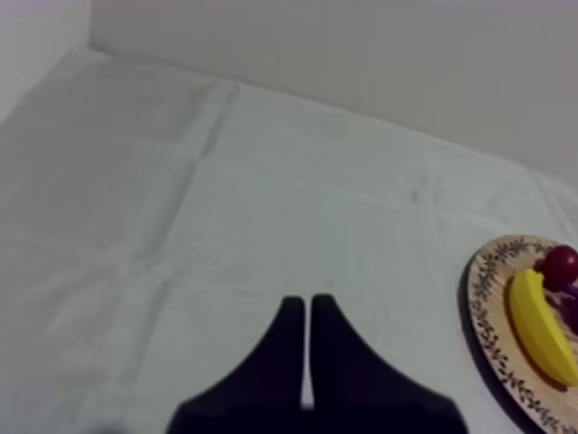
Of the point at (269, 345) and the point at (550, 232), the lower depth value goes to the point at (269, 345).
From where the picture was taken, the point at (156, 187) is about 43.6 cm away.
Ranking the point at (249, 23) and the point at (144, 214) by depth, the farther comes out as the point at (249, 23).
The point at (309, 249) sits 42.4 cm from the camera.
The 3D distance between the point at (156, 187) and the point at (269, 345) comes to 37.1 cm.
